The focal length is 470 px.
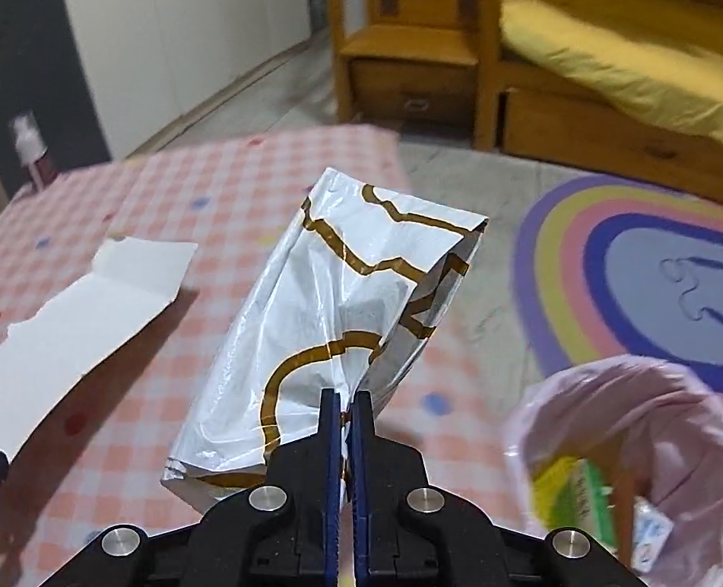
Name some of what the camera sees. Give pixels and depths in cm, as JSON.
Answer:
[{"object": "bunk bed", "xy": [680, 71], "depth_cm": 95.4}]

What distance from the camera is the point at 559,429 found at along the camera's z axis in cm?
44.2

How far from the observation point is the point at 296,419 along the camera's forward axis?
0.122 metres

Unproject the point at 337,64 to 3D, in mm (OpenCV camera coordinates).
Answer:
(-69, -691, 1297)

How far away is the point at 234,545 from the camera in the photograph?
0.203 ft

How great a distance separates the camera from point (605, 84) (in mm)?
1004

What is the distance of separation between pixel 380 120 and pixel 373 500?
1.529 meters

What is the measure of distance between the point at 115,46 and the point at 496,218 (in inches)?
47.76

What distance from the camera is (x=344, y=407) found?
0.119m

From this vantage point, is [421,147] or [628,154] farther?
[421,147]

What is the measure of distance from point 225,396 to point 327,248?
5.7cm

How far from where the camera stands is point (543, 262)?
3.089 ft

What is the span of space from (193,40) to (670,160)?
1644mm

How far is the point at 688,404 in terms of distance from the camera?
0.381 m

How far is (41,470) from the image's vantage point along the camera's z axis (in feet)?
0.660

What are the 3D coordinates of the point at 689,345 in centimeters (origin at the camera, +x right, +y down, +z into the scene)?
(64.0, 10.1, 74.7)

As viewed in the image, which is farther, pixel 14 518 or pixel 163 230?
pixel 163 230
